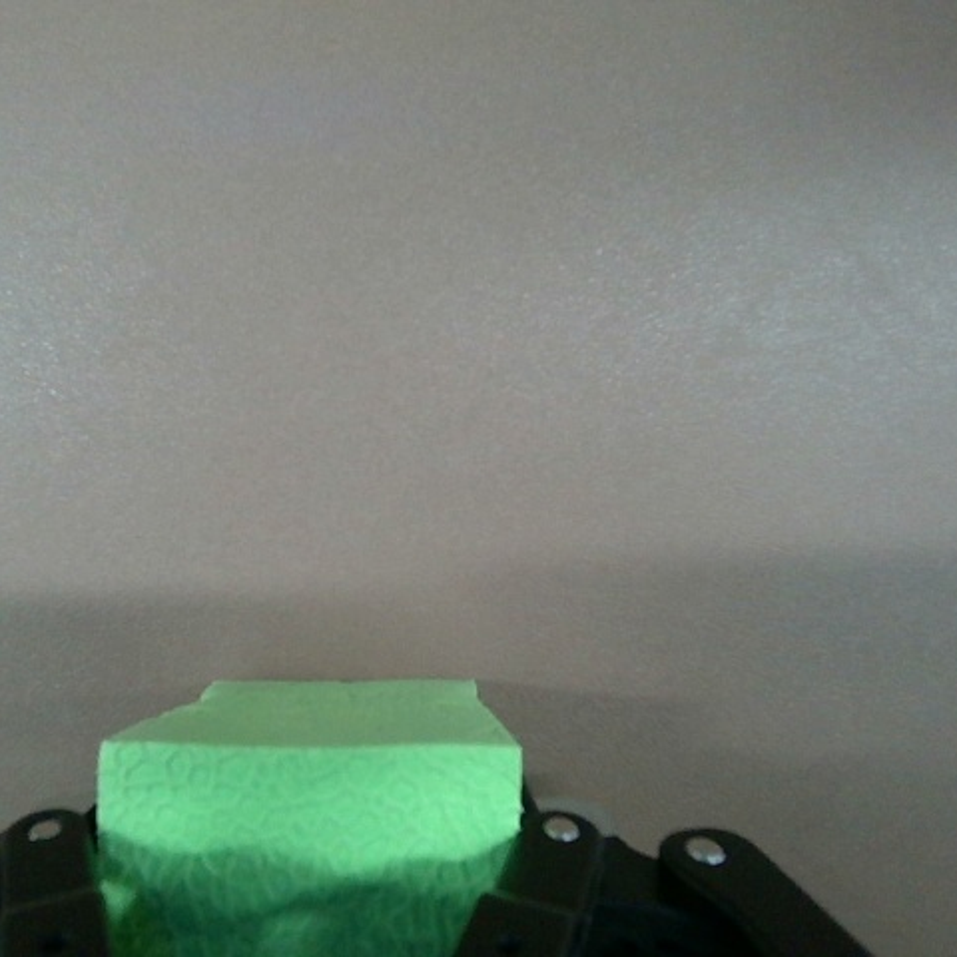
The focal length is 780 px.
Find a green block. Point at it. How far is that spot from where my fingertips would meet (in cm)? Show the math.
Where the fingertips would meet: pixel (338, 779), depth: about 16.4 cm
Green block: pixel (286, 818), depth: about 10.5 cm
Ahead = object depth - fingertip depth = 10.5 - 16.4 = -5.9 cm
Right of the fingertips: about -0.3 cm
Down from the fingertips: about -1.7 cm
Total distance = sqrt(ahead^2 + right^2 + down^2) = sqrt((-5.9)^2 + (-0.3)^2 + (-1.7)^2) = 6.1 cm
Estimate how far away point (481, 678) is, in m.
0.164
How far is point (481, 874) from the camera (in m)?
0.097
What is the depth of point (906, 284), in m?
0.162
